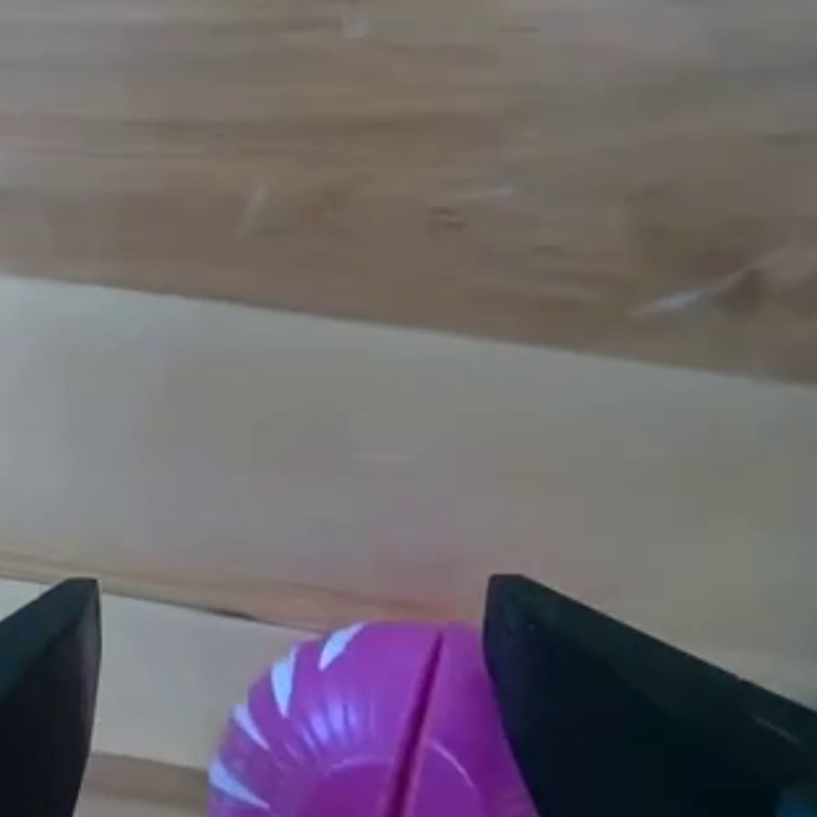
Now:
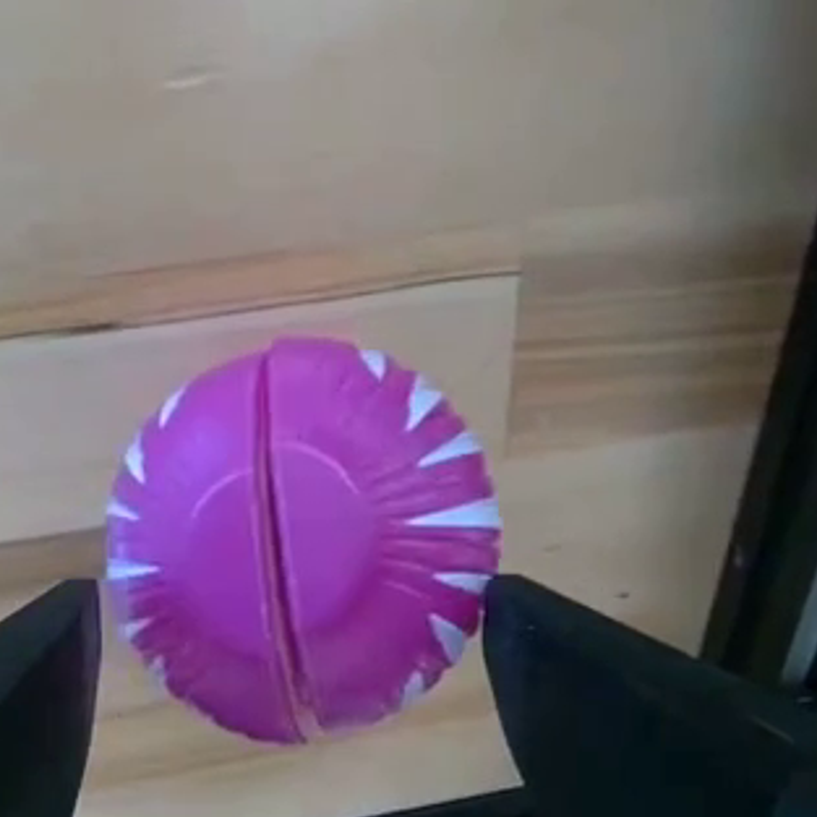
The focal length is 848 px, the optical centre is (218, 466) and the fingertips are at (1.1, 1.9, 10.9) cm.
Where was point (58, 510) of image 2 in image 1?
[177, 744]
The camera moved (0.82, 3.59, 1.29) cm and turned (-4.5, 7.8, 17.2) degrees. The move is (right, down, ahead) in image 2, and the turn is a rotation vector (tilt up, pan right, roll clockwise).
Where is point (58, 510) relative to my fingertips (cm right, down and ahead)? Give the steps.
Same point in image 1: (177, 744)
Lens distortion: small
Corrected for the turn = (177, 744) rotated by (4.5, -7.8, -17.2) degrees = (138, 692)
Disparity in y = 692 - 510 = 182 px
Pixels from centre = 692 - 466 = 226 px
Depth = (focal length * move down - pixels from centre * move ahead) / disparity = (848 * 3.59 - 226 * 1.29) / 182 = (3044.32 - 291.54) / 182 = 2752.78 / 182 = 15.1 cm
Right of the camera = (x - centre x) * depth / focal length = (58 - 218) * 15.1 / 848 = -2.8 cm
Down from the camera = (y - centre y) * depth / focal length = (510 - 466) * 15.1 / 848 = 0.8 cm
From the fingertips = (right, down, depth) - fingertips = (-2.8, 0.8, 15.1) - (1.1, 1.9, 10.9) = (-3.9, -1.1, 4.2) cm
Between the fingers? no
